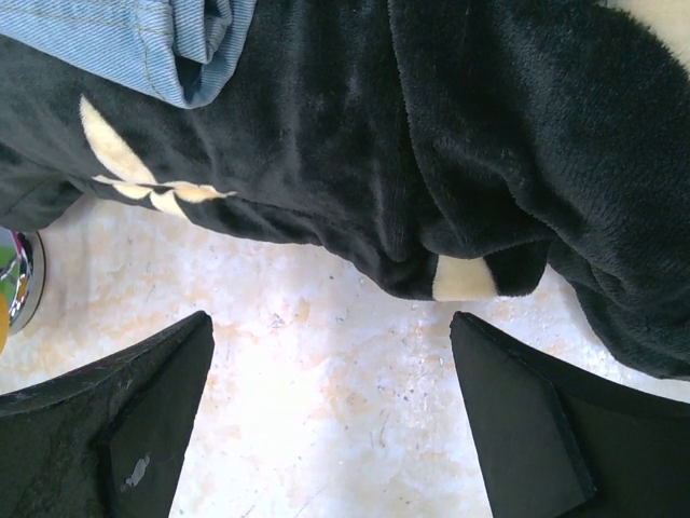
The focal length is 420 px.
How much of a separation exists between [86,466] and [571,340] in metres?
0.284

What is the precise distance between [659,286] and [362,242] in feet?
0.471

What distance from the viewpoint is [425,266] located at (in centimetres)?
23.8

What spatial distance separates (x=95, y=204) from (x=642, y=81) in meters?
0.482

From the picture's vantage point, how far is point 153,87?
6.52 inches

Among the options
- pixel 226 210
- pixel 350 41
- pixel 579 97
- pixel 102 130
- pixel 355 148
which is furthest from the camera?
pixel 226 210

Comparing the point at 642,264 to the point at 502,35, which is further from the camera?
the point at 642,264

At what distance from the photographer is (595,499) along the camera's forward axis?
2.73 inches

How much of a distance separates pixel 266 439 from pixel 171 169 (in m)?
0.233

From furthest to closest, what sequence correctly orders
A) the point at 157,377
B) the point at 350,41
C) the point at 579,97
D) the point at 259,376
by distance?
the point at 259,376 → the point at 350,41 → the point at 579,97 → the point at 157,377

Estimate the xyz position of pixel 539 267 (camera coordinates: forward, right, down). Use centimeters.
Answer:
(21.2, 9.8, 0.2)

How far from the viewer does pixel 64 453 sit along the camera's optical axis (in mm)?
67

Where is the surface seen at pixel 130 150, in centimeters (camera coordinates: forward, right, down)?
(24.9, -12.7, -6.6)

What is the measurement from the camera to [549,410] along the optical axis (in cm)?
8.2

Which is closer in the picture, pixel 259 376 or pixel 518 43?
pixel 518 43

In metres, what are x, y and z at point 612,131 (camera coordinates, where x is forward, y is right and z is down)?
(0.133, 0.085, -0.042)

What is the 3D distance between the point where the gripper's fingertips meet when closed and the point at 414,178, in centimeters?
7.2

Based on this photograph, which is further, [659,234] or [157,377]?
[659,234]

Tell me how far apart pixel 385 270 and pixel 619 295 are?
116 mm

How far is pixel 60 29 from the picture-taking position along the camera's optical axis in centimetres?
16.3

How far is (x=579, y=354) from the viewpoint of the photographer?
0.276m

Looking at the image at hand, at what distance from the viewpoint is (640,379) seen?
0.263 metres

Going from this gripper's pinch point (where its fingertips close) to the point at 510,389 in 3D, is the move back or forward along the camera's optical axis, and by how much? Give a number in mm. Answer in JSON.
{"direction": "back", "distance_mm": 49}

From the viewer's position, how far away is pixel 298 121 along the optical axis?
18.9 centimetres

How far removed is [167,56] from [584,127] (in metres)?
0.149

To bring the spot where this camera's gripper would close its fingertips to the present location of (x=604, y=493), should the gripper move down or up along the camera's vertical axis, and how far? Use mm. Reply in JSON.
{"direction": "down", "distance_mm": 17}

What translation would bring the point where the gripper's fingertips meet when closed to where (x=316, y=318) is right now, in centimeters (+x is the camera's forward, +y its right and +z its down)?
(19.8, -2.0, 2.6)
